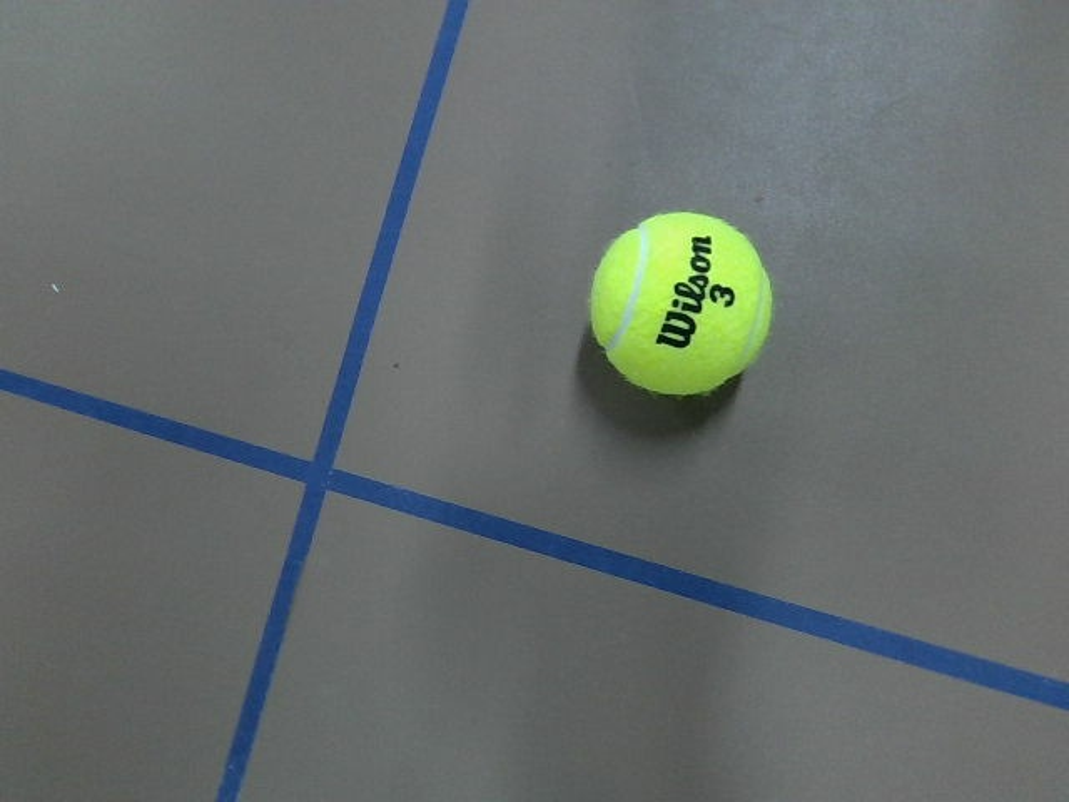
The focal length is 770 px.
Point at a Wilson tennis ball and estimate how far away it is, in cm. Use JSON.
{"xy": [680, 296], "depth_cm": 26.8}
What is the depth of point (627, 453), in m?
0.33
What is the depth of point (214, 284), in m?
0.37
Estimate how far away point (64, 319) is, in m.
0.38
